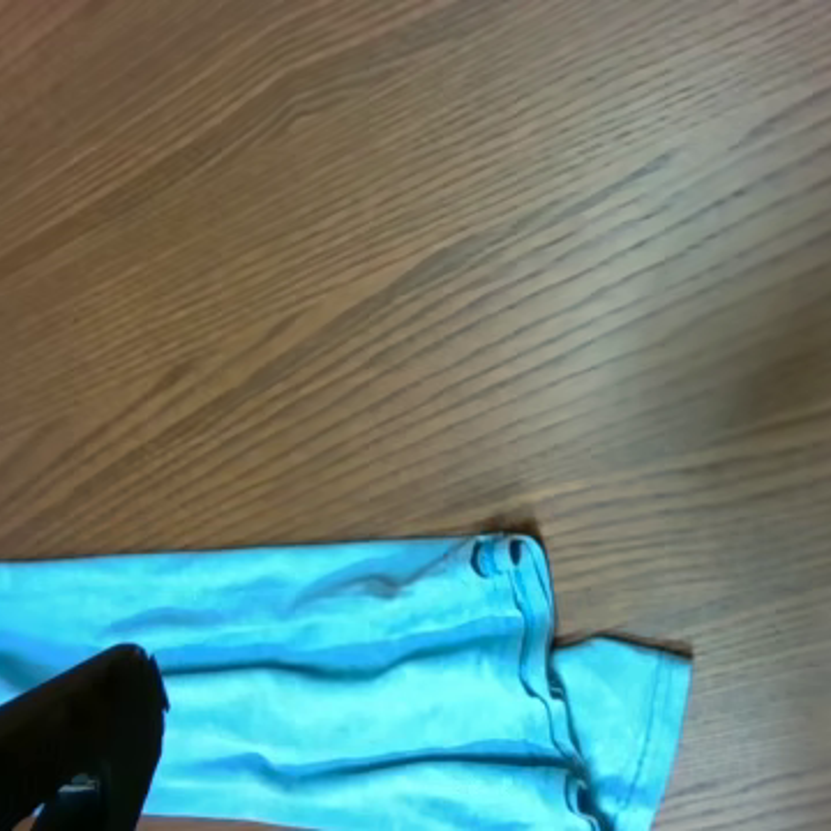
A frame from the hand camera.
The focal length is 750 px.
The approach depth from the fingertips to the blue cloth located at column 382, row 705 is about 21.8 centimetres.
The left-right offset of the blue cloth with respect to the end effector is 6.8 centimetres to the left.
